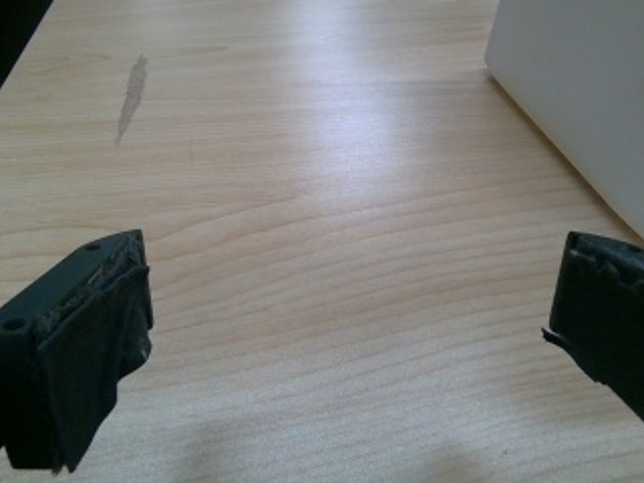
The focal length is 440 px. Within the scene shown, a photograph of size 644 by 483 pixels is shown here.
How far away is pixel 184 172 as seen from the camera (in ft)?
0.637

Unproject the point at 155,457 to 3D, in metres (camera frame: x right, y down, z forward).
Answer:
(-0.044, 0.057, 0.114)

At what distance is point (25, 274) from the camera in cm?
15.3

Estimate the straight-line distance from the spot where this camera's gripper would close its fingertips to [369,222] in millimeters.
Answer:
66

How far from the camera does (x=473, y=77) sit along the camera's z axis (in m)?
0.261

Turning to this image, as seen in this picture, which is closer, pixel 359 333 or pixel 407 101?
pixel 359 333

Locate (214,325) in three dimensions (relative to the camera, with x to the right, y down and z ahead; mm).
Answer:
(-35, 27, 142)

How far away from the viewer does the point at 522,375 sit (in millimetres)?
134

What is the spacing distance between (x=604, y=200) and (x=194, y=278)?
16.7 cm

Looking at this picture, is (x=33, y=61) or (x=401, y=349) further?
(x=33, y=61)

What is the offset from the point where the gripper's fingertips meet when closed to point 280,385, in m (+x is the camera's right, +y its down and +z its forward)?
(-0.018, 0.035, 0.015)

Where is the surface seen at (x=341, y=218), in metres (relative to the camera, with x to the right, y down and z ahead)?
(0.008, -0.009, 0.178)

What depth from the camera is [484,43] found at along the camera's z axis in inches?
11.59

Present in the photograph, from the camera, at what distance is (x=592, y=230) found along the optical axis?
17.8 cm

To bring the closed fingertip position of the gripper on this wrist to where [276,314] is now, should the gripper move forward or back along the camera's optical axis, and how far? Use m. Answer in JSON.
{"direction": "forward", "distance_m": 0.032}

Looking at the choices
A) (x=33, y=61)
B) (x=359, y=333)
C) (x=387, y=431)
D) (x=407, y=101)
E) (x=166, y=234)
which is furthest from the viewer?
(x=33, y=61)

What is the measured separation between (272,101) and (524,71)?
13.1 centimetres

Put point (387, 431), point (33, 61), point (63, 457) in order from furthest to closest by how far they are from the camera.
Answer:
point (33, 61)
point (387, 431)
point (63, 457)

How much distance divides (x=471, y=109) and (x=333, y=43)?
0.108 m

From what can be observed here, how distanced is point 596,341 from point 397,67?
222 mm

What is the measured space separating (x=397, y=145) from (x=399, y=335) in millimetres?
104

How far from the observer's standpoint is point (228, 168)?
0.197m

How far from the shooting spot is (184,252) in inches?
6.41

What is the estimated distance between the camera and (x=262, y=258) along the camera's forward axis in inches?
6.38

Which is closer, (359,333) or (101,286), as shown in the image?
(101,286)

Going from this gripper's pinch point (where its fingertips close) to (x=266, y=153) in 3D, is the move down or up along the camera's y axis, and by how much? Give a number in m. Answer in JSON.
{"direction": "up", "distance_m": 0.049}
